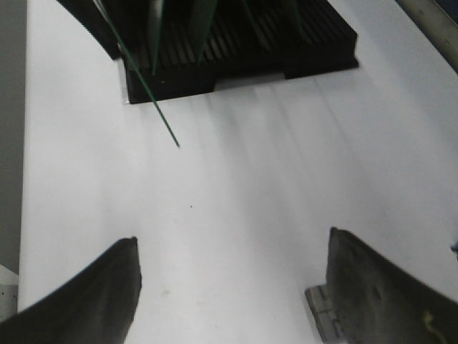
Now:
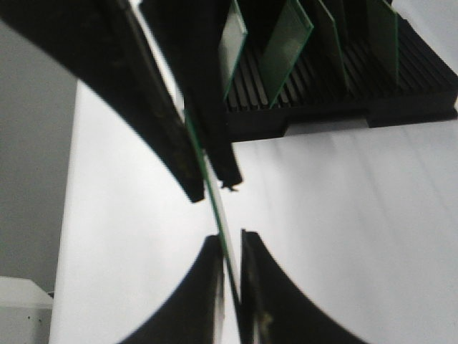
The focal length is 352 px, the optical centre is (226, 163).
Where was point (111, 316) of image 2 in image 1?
[72, 242]
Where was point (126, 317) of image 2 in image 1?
[85, 241]
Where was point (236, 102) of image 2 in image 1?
[168, 61]
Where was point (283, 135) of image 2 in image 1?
[213, 90]
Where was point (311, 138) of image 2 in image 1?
[237, 91]
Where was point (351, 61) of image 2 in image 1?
[267, 23]
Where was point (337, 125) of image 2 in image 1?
[259, 79]
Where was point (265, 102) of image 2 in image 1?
[193, 60]
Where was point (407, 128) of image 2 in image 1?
[316, 78]
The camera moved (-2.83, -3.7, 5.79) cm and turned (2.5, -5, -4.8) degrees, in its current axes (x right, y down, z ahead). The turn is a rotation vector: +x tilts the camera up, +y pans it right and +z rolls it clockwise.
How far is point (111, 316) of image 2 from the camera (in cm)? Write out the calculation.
In image 1: (72, 242)
Lens distortion: small
With the camera's turn undone = (72, 242) rotated by (-2.5, 5, 4.8) degrees = (100, 244)
Parallax in y = 244 − 316 = -72 px
Pixels from centre = 244 − 163 = 81 px
Depth = (focal length × move down − pixels from centre × move ahead) / parallax = (352 × (-3.7) − 81 × 5.79) / (-72) = (-1302.4 − 468.99) / (-72) = -1771.39 / (-72) = 24.6 cm
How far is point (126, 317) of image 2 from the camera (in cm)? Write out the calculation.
In image 1: (85, 241)
Lens distortion: small
With the camera's turn undone = (85, 241) rotated by (-2.5, 5, 4.8) degrees = (112, 244)
Parallax in y = 244 − 317 = -73 px
Pixels from centre = 244 − 163 = 81 px
Depth = (focal length × move down − pixels from centre × move ahead) / parallax = (352 × (-3.7) − 81 × 5.79) / (-73) = (-1302.4 − 468.99) / (-73) = -1771.39 / (-73) = 24.3 cm
